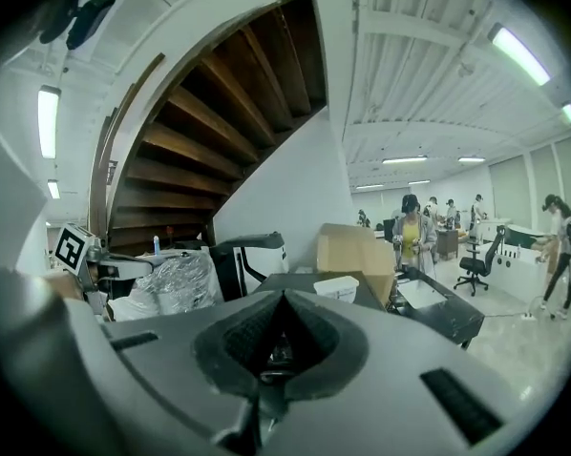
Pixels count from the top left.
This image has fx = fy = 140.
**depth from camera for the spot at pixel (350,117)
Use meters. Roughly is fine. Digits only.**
1.7

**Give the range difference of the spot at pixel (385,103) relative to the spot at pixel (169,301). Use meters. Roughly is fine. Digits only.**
0.8

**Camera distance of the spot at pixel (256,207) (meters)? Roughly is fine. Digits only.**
1.7

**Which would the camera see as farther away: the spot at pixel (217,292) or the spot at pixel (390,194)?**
spot at pixel (390,194)

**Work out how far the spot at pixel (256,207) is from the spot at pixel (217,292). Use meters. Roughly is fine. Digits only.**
1.1

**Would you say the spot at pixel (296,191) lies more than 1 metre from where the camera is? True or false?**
true

